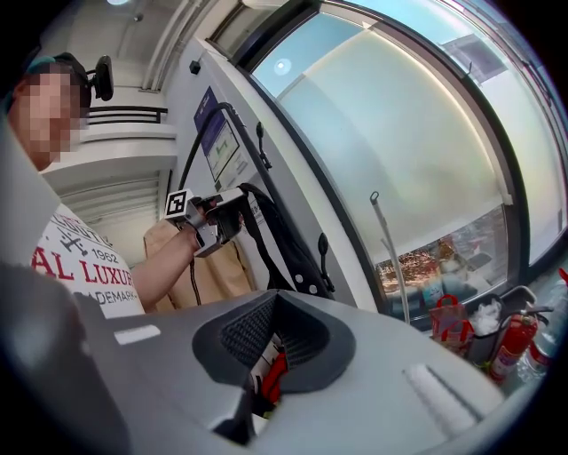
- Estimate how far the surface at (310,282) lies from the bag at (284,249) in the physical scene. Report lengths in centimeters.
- 8.5 centimeters
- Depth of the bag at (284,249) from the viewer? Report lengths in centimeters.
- 27.7 centimeters
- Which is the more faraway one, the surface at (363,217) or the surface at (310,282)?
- the surface at (363,217)
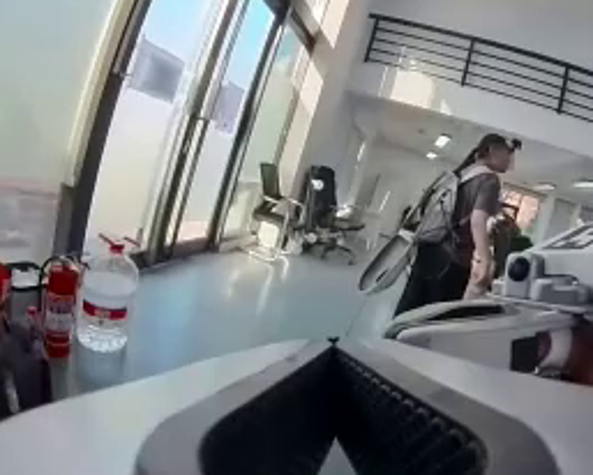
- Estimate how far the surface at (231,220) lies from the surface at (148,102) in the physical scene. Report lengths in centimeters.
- 171.4 centimeters
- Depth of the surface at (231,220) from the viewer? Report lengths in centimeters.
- 355.4 centimeters
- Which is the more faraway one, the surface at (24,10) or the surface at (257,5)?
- the surface at (257,5)
